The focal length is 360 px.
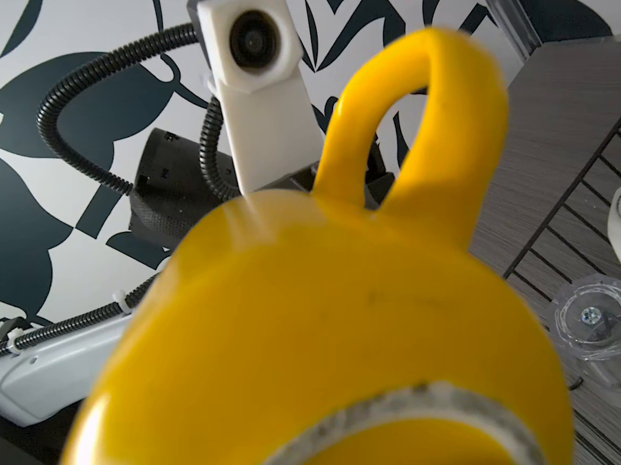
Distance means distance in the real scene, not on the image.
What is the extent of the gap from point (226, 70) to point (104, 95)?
479 mm

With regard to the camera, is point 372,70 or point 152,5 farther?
point 152,5

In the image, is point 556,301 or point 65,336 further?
point 65,336

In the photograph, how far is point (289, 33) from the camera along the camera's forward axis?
6.00 inches

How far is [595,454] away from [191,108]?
2.046 feet

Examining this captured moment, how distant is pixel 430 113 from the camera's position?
63mm

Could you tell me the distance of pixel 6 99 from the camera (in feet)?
1.706

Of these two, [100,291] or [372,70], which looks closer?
[372,70]

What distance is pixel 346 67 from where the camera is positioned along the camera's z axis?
595mm

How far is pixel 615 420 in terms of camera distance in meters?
0.284

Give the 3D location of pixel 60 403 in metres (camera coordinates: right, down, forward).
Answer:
(-0.213, 0.139, 0.322)

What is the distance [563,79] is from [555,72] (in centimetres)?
2.9

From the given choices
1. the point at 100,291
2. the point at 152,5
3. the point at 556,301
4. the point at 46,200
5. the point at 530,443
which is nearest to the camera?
the point at 530,443

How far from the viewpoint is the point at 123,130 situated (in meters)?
0.558

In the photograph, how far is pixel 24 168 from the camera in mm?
551

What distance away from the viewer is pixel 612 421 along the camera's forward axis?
0.285m

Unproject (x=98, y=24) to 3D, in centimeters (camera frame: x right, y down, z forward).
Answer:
(-27.8, -25.6, 51.4)

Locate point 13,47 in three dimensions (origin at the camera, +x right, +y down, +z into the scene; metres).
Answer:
(-0.377, -0.220, 0.504)

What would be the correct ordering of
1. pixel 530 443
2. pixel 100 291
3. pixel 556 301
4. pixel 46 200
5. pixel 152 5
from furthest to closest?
pixel 100 291 > pixel 46 200 > pixel 152 5 > pixel 556 301 > pixel 530 443

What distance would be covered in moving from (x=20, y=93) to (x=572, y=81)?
795 mm

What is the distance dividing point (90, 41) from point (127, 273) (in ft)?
1.064

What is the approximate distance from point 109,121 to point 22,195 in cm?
16.3

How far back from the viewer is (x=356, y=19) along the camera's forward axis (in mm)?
574
